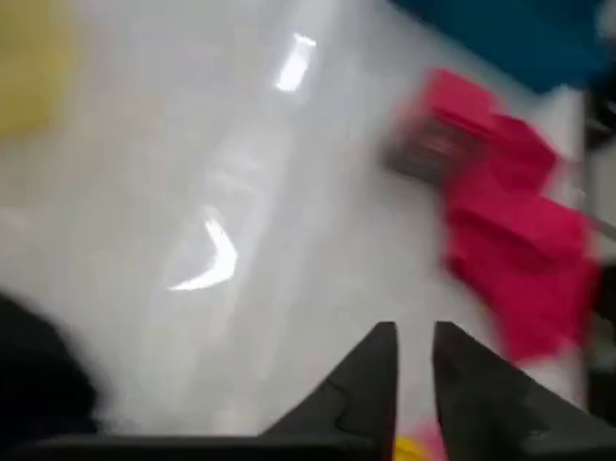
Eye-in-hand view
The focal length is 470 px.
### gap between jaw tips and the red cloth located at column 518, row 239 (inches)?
approximately 12.6in

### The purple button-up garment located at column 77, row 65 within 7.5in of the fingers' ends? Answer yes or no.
not visible

